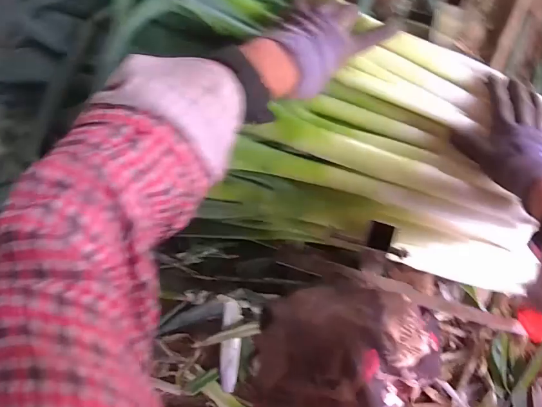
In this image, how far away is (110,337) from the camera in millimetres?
163

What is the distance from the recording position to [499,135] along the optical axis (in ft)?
1.245

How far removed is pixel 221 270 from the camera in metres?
0.765

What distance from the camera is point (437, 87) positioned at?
0.395m

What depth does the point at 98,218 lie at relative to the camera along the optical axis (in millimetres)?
182

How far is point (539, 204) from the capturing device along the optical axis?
0.997 feet
